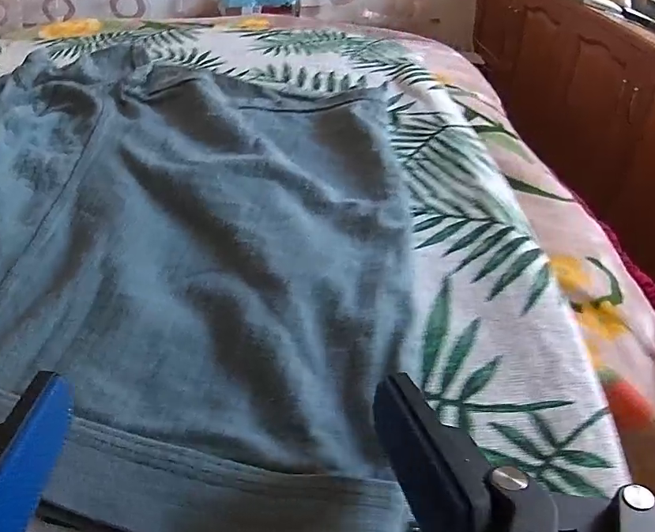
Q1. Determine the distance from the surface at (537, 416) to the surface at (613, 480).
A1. Best guess: 2.3 centimetres.

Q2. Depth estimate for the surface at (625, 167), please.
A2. Close to 138.9 centimetres.

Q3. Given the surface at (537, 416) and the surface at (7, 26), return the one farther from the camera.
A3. The surface at (7, 26) is more distant.

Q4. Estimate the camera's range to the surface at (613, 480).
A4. About 9.1 centimetres.

